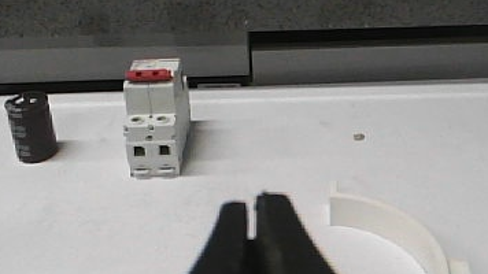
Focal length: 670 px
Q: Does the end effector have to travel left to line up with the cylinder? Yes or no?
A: yes
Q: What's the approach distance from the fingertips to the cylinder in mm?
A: 344 mm
